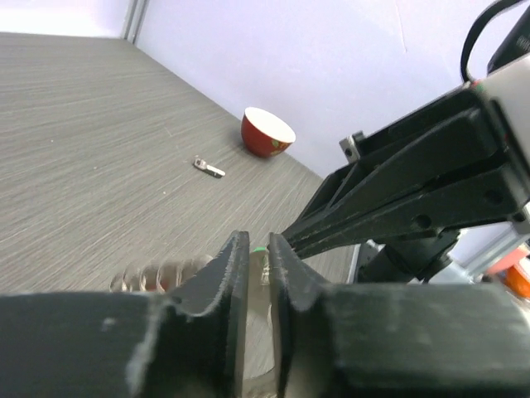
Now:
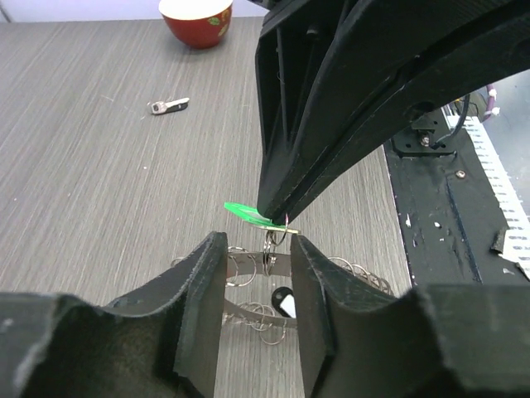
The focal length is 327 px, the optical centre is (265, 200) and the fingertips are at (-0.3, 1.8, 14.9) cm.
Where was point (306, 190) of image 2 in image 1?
[322, 238]
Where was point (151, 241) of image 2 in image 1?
[134, 244]
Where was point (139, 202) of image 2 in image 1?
[144, 211]
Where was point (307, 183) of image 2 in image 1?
[327, 233]
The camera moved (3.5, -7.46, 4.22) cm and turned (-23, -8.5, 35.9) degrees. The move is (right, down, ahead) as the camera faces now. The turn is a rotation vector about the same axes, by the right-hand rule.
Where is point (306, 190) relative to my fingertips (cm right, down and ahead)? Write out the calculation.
Same point in image 1: (322, 238)
Lens distortion: small
Corrected for the turn = (322, 238) rotated by (23, 8.5, -35.9) degrees = (346, 49)
Shift in y = 49 - 190 = -141 px
Pixels from centre = 49 - 200 = -151 px
Depth = (focal length × move down - pixels from centre × move ahead) / shift = (327 × (-7.46) - (-151) × 4.22) / (-141) = (-2439.42 - (-637.22)) / (-141) = -1802.2 / (-141) = 12.8 cm
Right of the camera = (x - centre x) × depth / focal length = (306 - 265) × 12.8 / 327 = 1.6 cm
Down from the camera = (y - centre y) × depth / focal length = (190 - 200) × 12.8 / 327 = -0.4 cm
From the fingertips = (right, down, depth) - fingertips = (1.6, -0.4, 12.8) - (-0.3, 1.8, 14.9) = (1.9, -2.2, -2.1) cm
Between the fingers? no
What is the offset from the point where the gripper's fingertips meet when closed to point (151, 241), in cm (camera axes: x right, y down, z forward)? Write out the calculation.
Same point in image 1: (134, 244)
Lens distortion: small
Corrected for the turn = (134, 244) rotated by (23, 8.5, -35.9) degrees = (195, 171)
Shift in y = 171 - 241 = -70 px
Pixels from centre = 171 - 200 = -29 px
Depth = (focal length × move down - pixels from centre × move ahead) / shift = (327 × (-7.46) - (-29) × 4.22) / (-70) = (-2439.42 - (-122.38)) / (-70) = -2317.04 / (-70) = 33.1 cm
Right of the camera = (x - centre x) × depth / focal length = (151 - 265) × 33.1 / 327 = -11.5 cm
Down from the camera = (y - centre y) × depth / focal length = (241 - 200) × 33.1 / 327 = 4.2 cm
From the fingertips = (right, down, depth) - fingertips = (-11.5, 4.2, 33.1) - (-0.3, 1.8, 14.9) = (-11.2, 2.4, 18.2) cm
Between the fingers? no
